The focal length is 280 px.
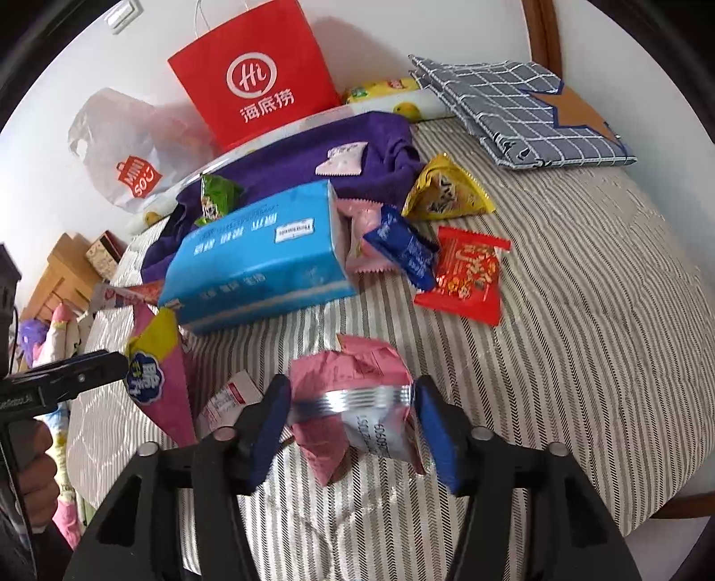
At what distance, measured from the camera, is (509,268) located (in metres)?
0.176

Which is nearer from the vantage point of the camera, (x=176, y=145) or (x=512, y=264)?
(x=512, y=264)

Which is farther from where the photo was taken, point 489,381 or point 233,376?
point 233,376

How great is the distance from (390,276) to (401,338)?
5.2 centimetres

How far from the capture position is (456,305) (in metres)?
0.160

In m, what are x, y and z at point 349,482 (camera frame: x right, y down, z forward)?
(-0.002, 0.097, 0.134)

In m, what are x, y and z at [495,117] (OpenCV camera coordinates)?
(0.163, -0.221, 0.225)

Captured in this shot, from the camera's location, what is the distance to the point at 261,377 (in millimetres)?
185

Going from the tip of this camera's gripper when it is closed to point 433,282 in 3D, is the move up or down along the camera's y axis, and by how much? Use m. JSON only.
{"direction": "up", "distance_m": 0.054}

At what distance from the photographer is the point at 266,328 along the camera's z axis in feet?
0.684

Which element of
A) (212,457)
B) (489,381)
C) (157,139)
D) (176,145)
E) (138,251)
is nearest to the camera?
(212,457)

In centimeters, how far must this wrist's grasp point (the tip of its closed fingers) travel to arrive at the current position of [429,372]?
5.1

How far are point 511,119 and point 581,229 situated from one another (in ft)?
0.568

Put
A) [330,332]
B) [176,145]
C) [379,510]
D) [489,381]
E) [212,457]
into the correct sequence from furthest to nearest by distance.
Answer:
[176,145] → [330,332] → [489,381] → [379,510] → [212,457]

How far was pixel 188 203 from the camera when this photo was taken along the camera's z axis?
1.168ft

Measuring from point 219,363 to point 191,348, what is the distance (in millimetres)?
45

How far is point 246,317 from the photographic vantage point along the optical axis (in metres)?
0.206

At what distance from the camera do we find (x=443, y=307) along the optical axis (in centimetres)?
16.3

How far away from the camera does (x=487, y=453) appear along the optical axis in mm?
64

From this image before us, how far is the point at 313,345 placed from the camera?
187mm

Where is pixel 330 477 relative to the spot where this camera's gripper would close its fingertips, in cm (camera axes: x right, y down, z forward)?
(-1.4, 5.7, 0.4)

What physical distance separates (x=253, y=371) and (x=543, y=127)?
41.5 cm

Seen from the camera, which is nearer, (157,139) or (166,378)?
(166,378)

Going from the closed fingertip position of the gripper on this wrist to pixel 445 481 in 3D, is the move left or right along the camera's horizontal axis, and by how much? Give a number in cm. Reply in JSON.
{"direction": "right", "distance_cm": 2.6}

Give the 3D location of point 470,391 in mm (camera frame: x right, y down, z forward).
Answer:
(67, 46, 142)

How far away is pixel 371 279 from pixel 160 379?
6.77 inches

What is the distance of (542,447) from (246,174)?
0.470 meters
